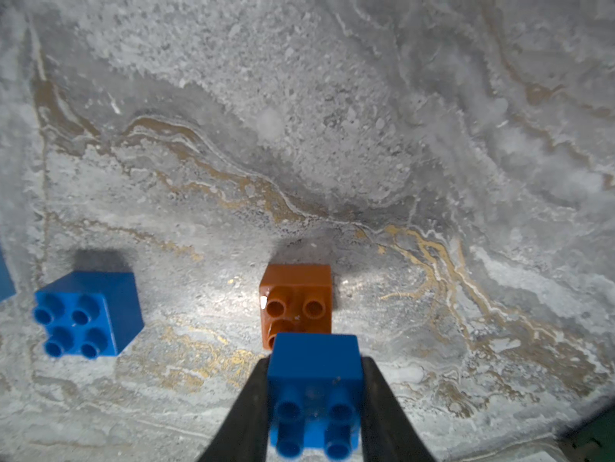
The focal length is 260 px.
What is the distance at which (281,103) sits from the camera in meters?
0.109

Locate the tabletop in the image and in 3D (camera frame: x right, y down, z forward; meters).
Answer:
(359, 160), at (0.023, -0.029, 0.114)

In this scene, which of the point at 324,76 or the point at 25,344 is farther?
the point at 25,344

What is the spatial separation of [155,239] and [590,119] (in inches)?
7.96

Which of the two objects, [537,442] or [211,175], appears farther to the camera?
[537,442]

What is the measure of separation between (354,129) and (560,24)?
0.285 feet

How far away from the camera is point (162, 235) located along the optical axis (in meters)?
0.129

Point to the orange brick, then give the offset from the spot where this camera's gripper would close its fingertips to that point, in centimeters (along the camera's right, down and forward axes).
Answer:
[295,294], offset (-1.0, -2.4, 1.6)

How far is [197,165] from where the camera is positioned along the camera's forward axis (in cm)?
11.8

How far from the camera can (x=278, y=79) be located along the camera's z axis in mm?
107

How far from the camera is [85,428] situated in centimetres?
16.7

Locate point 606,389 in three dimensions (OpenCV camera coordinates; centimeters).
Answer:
(17.1, 8.4, 14.1)

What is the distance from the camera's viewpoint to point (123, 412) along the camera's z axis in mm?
162

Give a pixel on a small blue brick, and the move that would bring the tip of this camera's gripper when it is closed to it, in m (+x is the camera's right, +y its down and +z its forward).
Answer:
(313, 374), offset (-0.003, -0.008, -0.015)

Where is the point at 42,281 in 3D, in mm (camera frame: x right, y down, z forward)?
(-137, 24, 140)

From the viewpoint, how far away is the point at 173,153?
11.7cm

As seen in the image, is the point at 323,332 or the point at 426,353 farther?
the point at 426,353

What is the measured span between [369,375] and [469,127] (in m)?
0.101

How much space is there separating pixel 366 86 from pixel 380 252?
7.0 cm

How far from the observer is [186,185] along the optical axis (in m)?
0.121
